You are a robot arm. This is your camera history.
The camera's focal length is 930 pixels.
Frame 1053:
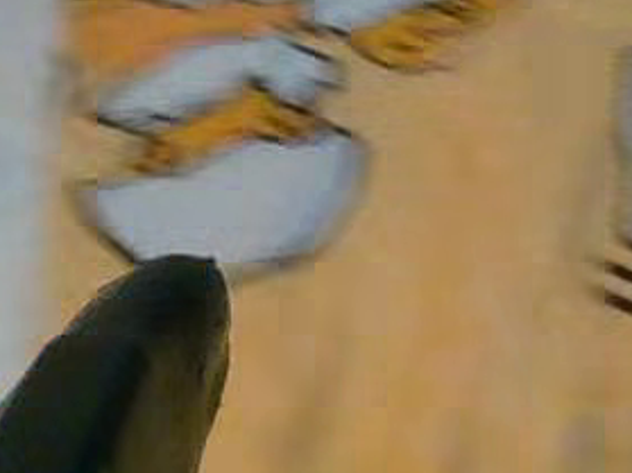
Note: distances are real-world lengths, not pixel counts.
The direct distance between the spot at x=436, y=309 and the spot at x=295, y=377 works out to 6.0 centimeters.
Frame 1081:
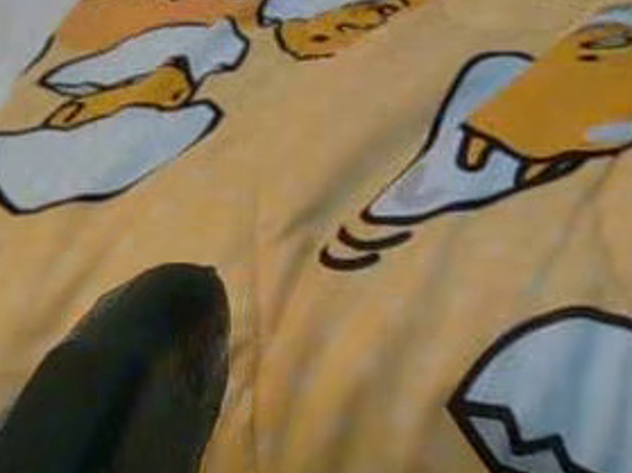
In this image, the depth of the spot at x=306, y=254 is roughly 42.5 centimeters.
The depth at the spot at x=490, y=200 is 43.9 centimeters.
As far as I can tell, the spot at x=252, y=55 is 63.1 centimeters from the camera.
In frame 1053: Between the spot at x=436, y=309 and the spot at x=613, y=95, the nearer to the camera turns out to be the spot at x=436, y=309.
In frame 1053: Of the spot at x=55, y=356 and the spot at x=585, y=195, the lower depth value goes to the spot at x=55, y=356.
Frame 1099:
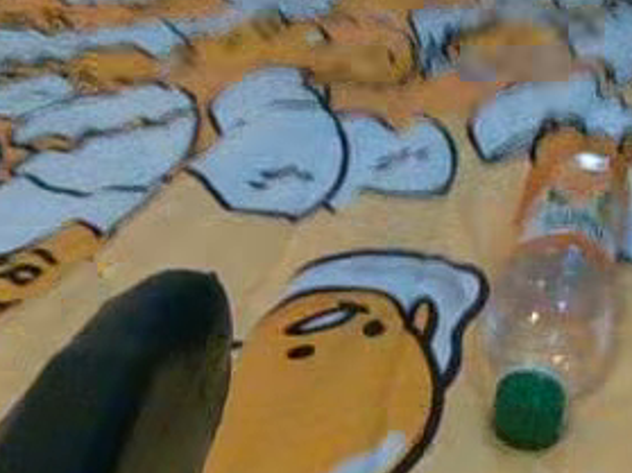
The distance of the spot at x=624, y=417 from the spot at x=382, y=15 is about 60.9 centimeters.
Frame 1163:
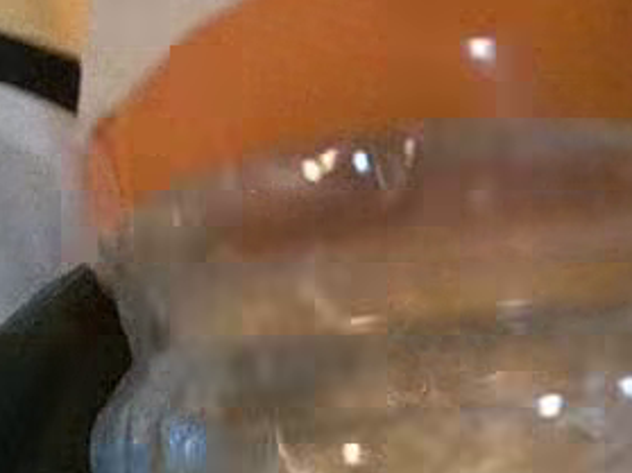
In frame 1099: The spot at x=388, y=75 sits 74.0 centimeters from the camera.
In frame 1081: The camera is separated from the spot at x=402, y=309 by 40.0 centimeters.
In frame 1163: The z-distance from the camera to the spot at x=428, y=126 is 6.5 centimeters.
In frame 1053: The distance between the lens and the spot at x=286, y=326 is 36.5 centimeters.
